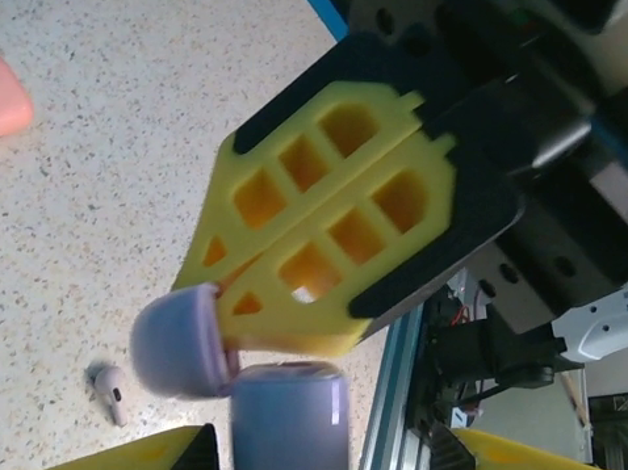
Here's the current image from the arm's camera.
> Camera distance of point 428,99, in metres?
0.106m
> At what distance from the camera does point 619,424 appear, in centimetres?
324.3cm
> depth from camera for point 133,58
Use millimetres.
366mm
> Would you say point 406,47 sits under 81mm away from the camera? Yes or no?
no
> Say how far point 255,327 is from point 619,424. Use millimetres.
3931mm
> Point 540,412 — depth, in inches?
29.8in
